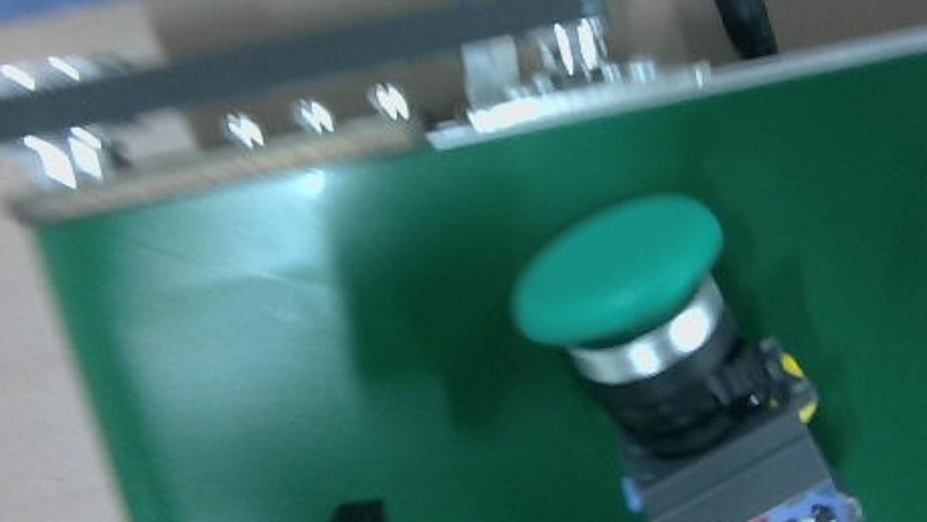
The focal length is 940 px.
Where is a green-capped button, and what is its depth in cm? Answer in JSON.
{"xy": [624, 270], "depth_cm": 17.4}
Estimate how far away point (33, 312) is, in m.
0.249
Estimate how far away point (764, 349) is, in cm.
18.3
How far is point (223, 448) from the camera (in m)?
0.181
